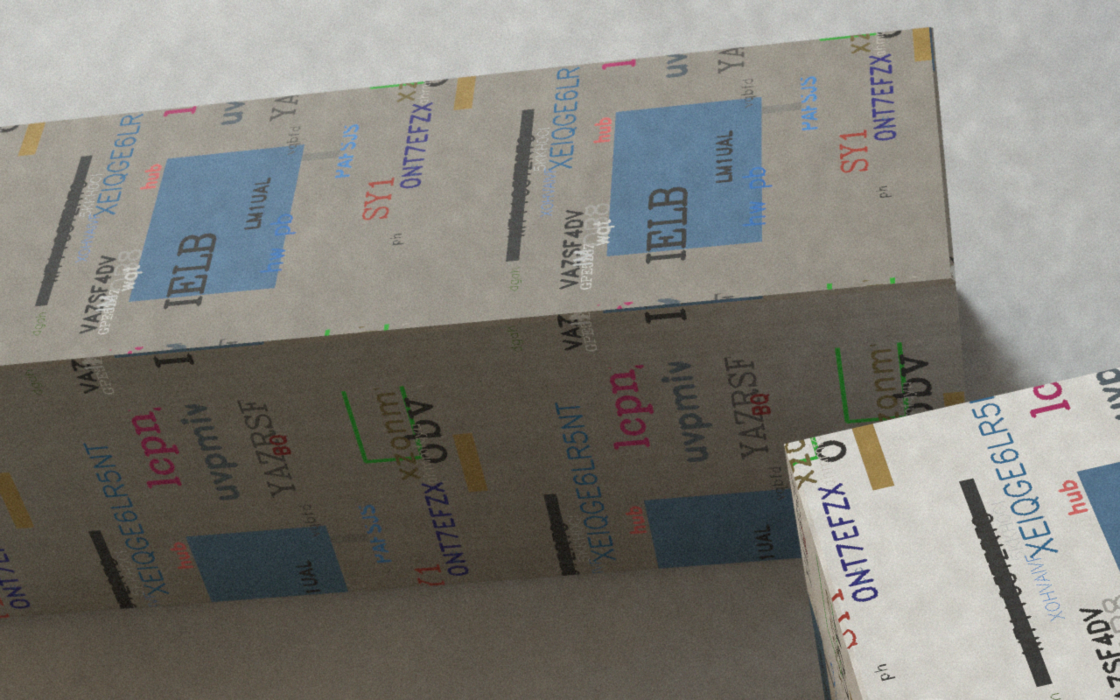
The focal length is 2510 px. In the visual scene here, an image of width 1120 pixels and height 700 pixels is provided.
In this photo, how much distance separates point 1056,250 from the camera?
1.845 feet

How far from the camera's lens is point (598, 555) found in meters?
0.510

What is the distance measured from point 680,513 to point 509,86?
0.316ft

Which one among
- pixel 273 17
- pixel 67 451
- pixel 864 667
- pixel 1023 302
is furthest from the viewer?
pixel 273 17

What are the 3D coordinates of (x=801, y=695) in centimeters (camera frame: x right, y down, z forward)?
(4.6, 6.6, 48.3)

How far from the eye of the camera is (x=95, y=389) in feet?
1.593

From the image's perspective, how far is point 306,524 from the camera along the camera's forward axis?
509 millimetres

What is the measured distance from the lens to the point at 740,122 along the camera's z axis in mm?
499

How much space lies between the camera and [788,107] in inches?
19.68

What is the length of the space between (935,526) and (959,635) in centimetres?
2.3

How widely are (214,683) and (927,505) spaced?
0.172 metres

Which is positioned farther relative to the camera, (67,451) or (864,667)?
(67,451)

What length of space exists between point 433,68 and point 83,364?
0.199m

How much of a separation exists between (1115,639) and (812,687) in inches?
4.41

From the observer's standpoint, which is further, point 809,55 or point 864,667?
point 809,55

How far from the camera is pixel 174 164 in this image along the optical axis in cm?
52.2

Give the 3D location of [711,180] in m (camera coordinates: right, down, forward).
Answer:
(0.029, -0.033, 0.487)

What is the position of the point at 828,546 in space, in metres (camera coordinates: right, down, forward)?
(0.043, 0.032, 0.403)

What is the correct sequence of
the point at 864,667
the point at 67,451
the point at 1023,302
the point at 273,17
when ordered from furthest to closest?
the point at 273,17 → the point at 1023,302 → the point at 67,451 → the point at 864,667

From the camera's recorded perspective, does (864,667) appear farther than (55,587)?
No

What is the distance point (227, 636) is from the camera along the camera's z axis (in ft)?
1.706

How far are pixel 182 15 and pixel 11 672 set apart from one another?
234 millimetres

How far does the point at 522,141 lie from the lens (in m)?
0.507
